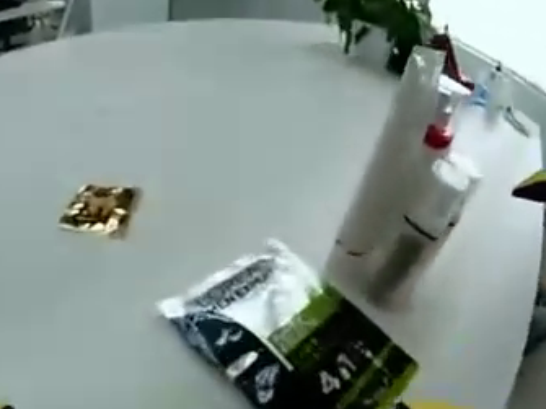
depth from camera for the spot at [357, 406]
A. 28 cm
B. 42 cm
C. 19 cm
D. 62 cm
C
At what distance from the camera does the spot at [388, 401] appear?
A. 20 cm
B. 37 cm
A
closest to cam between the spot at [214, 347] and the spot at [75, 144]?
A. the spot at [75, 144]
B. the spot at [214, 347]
B
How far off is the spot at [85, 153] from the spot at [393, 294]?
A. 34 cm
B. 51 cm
A
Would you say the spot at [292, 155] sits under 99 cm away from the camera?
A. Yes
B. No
A
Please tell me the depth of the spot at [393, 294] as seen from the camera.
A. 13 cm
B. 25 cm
B
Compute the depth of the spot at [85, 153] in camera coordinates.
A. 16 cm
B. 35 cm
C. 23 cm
B
